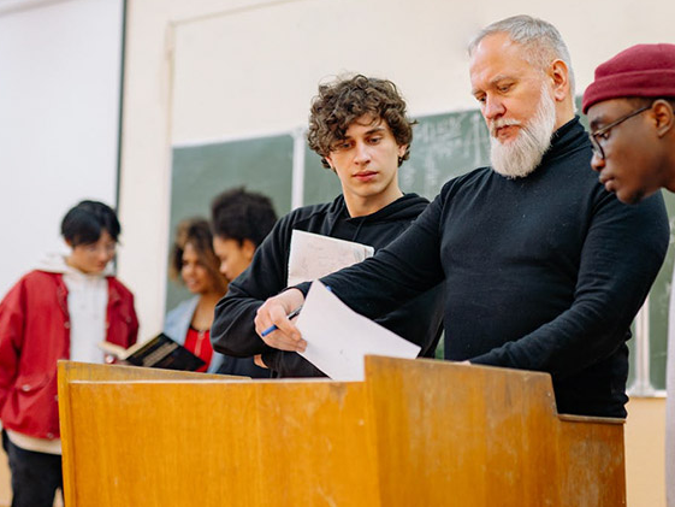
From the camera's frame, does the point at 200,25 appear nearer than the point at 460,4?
No

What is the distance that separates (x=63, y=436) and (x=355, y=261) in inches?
31.1

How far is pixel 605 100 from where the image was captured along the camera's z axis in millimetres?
1607

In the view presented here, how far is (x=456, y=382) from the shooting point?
1.47 m

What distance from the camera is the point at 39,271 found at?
4215 millimetres

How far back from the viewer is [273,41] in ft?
16.2

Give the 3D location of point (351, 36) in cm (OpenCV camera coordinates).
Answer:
(7, -100, 470)

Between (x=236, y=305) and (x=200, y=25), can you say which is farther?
(x=200, y=25)

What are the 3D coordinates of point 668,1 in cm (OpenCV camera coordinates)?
(127, -97, 387)

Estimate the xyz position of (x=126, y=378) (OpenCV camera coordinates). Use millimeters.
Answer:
(-402, 239, 1960)

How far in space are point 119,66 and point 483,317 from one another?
396 centimetres

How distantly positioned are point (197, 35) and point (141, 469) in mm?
3816

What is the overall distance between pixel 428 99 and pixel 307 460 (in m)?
3.16

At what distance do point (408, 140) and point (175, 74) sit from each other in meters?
2.98

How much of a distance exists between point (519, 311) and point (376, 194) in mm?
673

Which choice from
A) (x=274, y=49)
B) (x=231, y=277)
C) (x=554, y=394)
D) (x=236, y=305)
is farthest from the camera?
(x=274, y=49)

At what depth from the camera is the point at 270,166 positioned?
4.88 metres

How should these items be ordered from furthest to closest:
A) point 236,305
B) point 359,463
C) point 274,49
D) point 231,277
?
point 274,49 → point 231,277 → point 236,305 → point 359,463

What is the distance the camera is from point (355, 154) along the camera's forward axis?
244cm

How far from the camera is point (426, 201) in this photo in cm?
247

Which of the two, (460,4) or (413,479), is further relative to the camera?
(460,4)

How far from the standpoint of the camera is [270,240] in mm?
2558

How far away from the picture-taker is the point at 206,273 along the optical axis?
453 cm
